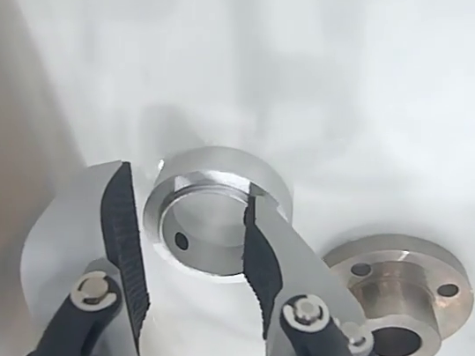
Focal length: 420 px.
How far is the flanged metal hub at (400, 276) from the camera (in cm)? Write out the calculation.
Real size ≈ 4.0 cm
Endpoints: (378, 235), (439, 346)
Size in pixels = √((439 - 378)² + (346 - 235)²) = 127 px
Distance from the camera = focal length × real size / size in pixels = 420 × 4.0 / 127 = 13.2 cm
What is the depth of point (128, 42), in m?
0.114
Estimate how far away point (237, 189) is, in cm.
12.8
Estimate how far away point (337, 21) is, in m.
0.106
